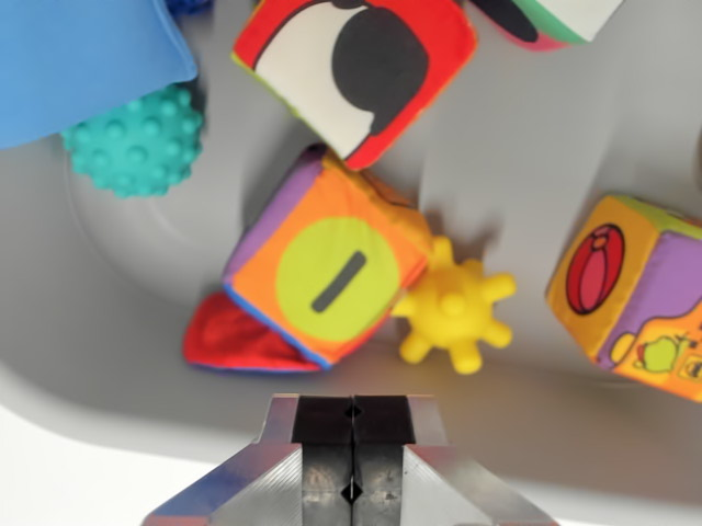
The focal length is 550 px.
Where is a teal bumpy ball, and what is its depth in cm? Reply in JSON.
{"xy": [137, 150], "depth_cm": 26.5}
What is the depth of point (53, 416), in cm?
25.2
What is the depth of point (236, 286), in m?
0.270
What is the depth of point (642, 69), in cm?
30.6
